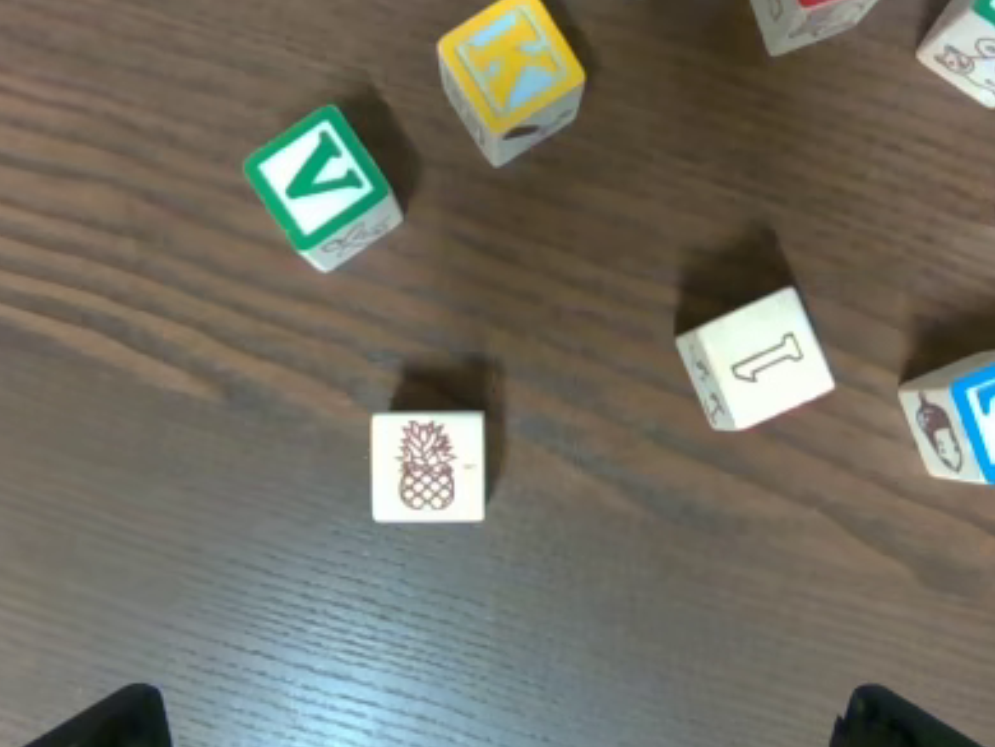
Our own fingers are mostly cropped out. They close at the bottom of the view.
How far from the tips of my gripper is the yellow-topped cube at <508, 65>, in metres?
0.183 m.
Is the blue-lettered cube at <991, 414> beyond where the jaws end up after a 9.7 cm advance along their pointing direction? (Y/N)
Y.
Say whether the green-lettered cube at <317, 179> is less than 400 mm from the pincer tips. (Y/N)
Y.
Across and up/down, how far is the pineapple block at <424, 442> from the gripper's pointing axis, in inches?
Left by 0.7 in / down by 1.0 in.
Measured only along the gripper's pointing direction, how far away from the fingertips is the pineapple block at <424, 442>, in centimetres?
12.9 cm.
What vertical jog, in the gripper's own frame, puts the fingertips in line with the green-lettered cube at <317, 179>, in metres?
Up by 0.039 m.
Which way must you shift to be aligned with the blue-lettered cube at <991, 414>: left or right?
Right.
